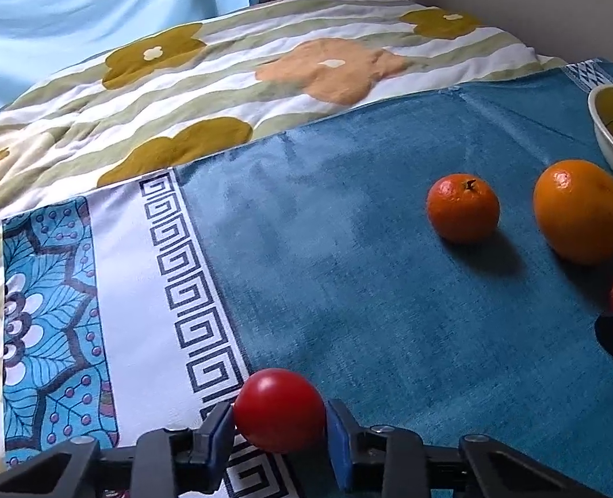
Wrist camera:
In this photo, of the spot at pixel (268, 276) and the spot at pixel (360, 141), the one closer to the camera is the spot at pixel (268, 276).
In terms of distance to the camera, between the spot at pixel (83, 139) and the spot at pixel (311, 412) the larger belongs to the spot at pixel (83, 139).
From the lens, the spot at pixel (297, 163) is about 27.5 centimeters away.
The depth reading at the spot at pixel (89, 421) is 16.3 centimeters.
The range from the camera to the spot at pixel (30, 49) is 108.4 centimeters.
